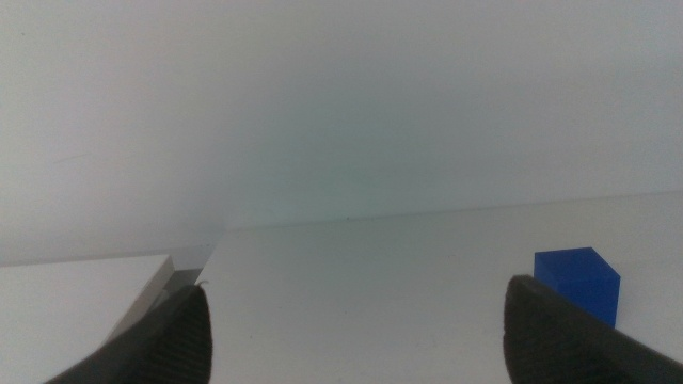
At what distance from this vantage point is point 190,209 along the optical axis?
656 mm

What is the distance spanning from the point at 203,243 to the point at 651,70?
1.986ft

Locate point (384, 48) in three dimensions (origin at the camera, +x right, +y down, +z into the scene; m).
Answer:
(0.044, -0.171, 0.565)

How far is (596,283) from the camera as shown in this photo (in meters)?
0.378

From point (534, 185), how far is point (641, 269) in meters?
0.182

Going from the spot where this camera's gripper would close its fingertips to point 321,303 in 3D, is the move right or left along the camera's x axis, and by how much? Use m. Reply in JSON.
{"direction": "left", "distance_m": 0.028}

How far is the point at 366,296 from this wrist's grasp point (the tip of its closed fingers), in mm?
372

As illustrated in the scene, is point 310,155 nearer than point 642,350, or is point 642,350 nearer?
point 642,350

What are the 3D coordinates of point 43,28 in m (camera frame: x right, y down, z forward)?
(-0.356, -0.196, 0.568)

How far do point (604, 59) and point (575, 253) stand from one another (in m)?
0.272

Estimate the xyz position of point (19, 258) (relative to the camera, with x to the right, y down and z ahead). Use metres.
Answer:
(-0.468, 0.092, 0.693)

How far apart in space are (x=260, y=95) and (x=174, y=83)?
105 mm

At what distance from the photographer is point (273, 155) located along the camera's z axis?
62.1 cm

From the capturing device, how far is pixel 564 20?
1.794 ft

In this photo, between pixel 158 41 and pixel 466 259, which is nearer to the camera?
pixel 466 259

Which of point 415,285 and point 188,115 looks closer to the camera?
point 415,285

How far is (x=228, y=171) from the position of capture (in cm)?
63.2

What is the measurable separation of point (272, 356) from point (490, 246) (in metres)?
0.273

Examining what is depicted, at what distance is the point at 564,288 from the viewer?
0.381 m

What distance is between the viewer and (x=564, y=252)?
16.64 inches

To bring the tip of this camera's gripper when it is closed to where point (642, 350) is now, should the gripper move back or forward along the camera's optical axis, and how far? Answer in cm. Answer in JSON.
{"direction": "back", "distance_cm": 3.8}

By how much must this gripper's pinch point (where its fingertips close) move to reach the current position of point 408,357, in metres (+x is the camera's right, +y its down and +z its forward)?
(0.046, 0.104, 0.274)

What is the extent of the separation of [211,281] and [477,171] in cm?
35.3

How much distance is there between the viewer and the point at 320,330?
441 millimetres

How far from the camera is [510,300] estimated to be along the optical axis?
0.113 m

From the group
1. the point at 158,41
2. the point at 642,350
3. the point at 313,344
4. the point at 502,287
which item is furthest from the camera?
the point at 158,41

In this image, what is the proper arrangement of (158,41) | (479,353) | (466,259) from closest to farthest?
(479,353) → (466,259) → (158,41)
